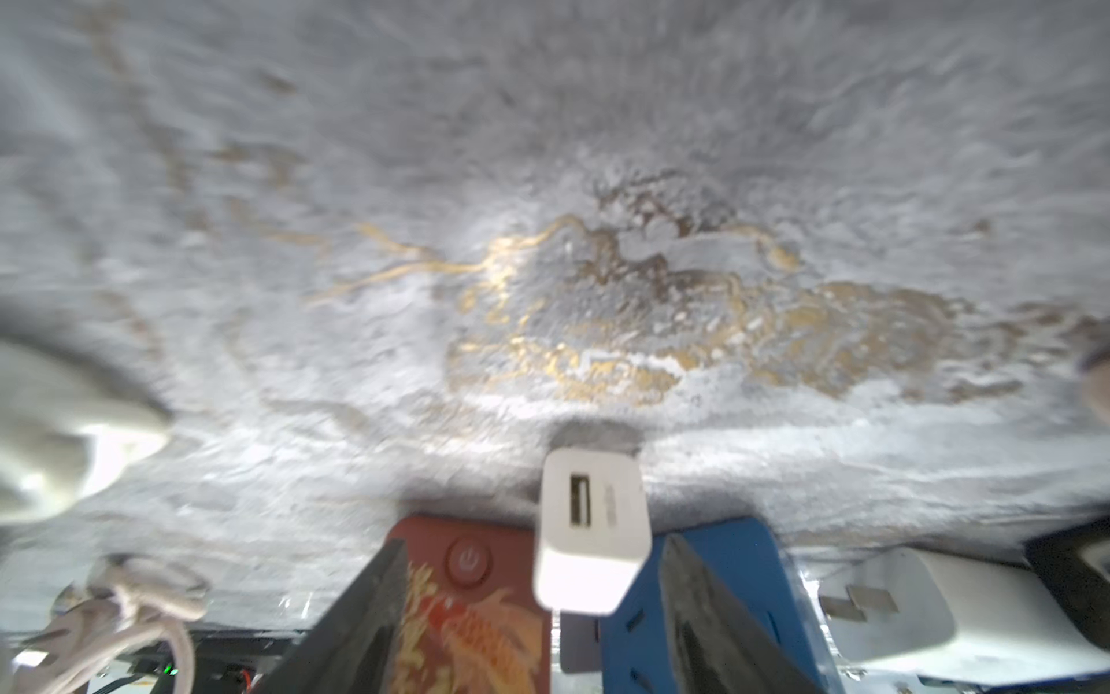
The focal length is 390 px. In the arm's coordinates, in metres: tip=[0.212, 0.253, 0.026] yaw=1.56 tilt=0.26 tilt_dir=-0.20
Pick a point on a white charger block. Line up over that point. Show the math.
White charger block: pixel (595, 526)
Where the gripper would land: (542, 562)
Gap right in the picture ≈ 0.012 m
Gap up in the picture ≈ 0.010 m
Picture right, in the arm's axes = (cos(yaw), sin(yaw)) = (cos(1.56), sin(1.56)) = (0.011, 1.000)
Picture up, in the arm's axes = (-sin(yaw), cos(yaw)) = (-1.000, 0.011)
Move = gap right × picture right + gap up × picture up = 0.012 × (0.011, 1.000) + 0.010 × (-1.000, 0.011) = (-0.010, 0.012) m
Target = tip + move = (0.212, 0.253) + (-0.010, 0.012) = (0.202, 0.265) m
Length of the move = √((-0.010)² + 0.012²) = 0.016 m
Lined up to begin with (within 0.02 m)? 0.016 < 0.02, so yes
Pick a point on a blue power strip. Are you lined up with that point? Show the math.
Blue power strip: pixel (737, 547)
Where the gripper would land: (542, 562)
Gap right in the picture ≈ 0.058 m
Gap up in the picture ≈ -0.020 m, after correcting for the viewing angle (in raw pixels, the point is above the landing spot)
Picture right, in the arm's axes = (cos(yaw), sin(yaw)) = (cos(1.56), sin(1.56)) = (0.011, 1.000)
Picture up, in the arm's axes = (-sin(yaw), cos(yaw)) = (-1.000, 0.011)
Move = gap right × picture right + gap up × picture up = 0.058 × (0.011, 1.000) + (-0.020) × (-1.000, 0.011) = (0.021, 0.058) m
Target = tip + move = (0.212, 0.253) + (0.021, 0.058) = (0.233, 0.311) m
Length of the move = √(0.021² + 0.058²) = 0.062 m
Lined up (within 0.02 m)? 0.062 ≥ 0.02, so no
